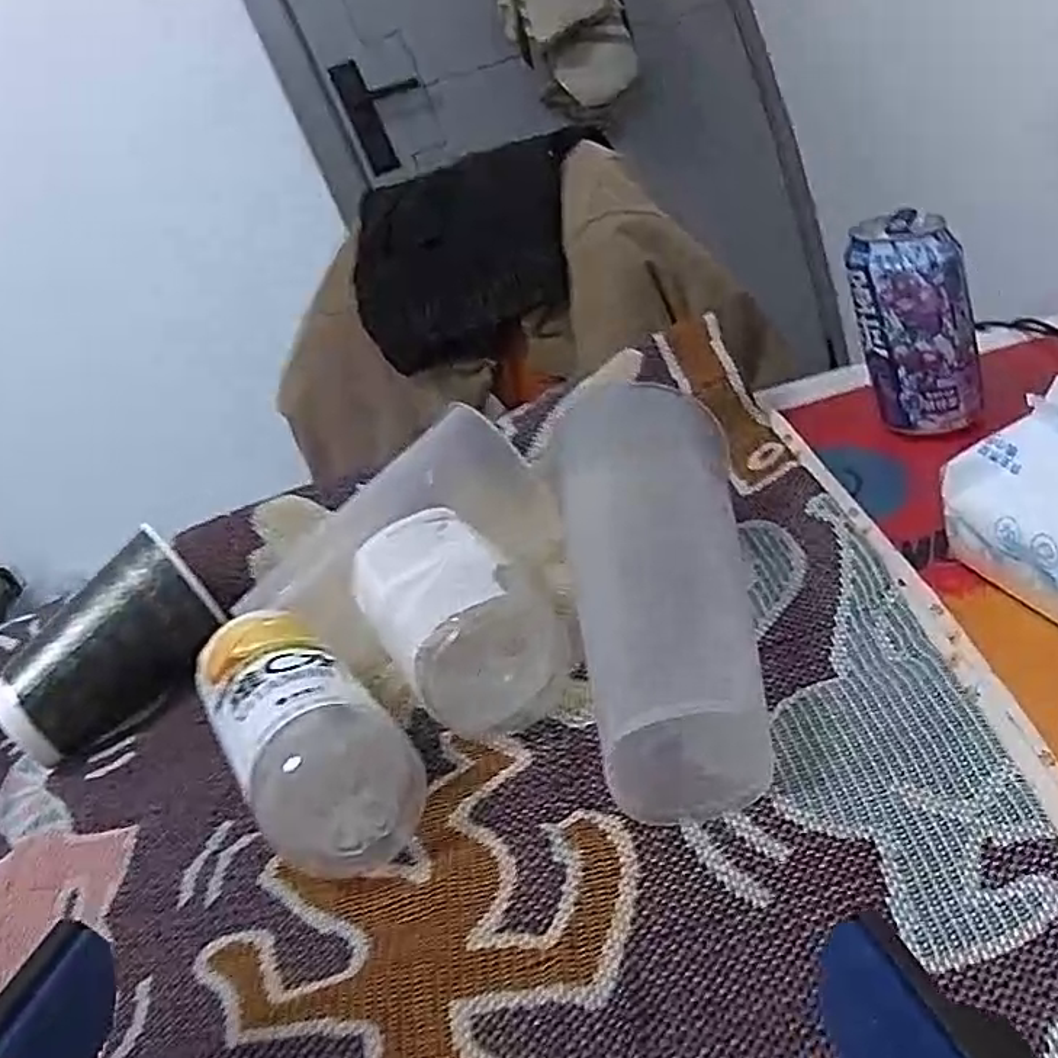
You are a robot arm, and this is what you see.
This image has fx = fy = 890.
Operator: In a left-right flipped copy of this picture, which side would the bottle at x=331, y=780 be on relative to the black paper cup, left or right?
[1] right
[2] left
Robot: [2] left
Operator: Suppose a lens blur is added that grows stronger with distance from the camera. Which of the bottle at x=331, y=780 or the black paper cup would be less blurred?
[1] the bottle
[2] the black paper cup
Robot: [1] the bottle
Operator: If an editor dragged the two together until they overlapped, respecting occlusion by depth, which of the bottle at x=331, y=780 or the black paper cup would get covered?
[1] the black paper cup
[2] the bottle
Robot: [1] the black paper cup
Operator: To approach the black paper cup from the side away from the bottle at x=331, y=780, do I come in from the right or left, in the camera view?
[1] right
[2] left
Robot: [2] left
